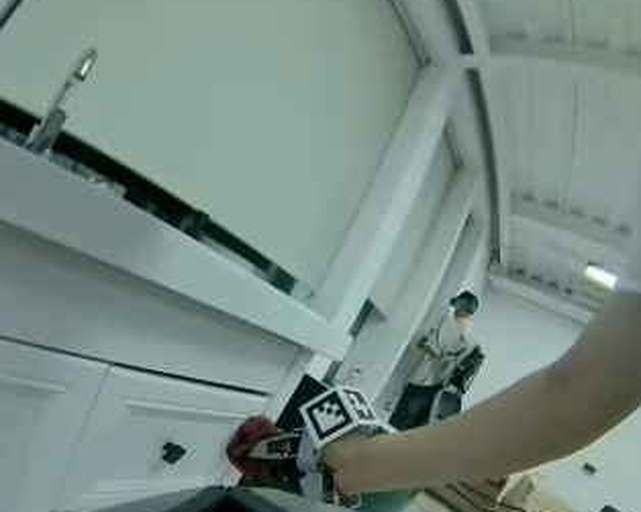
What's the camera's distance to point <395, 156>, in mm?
Roughly 1723 mm
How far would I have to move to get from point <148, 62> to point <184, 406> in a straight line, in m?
Roughly 0.890 m
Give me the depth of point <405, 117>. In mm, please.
Roughly 1799 mm
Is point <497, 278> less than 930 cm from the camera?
Yes
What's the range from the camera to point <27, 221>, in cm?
Roughly 14.2 cm
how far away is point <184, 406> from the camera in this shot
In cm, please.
Roughly 32.3 cm
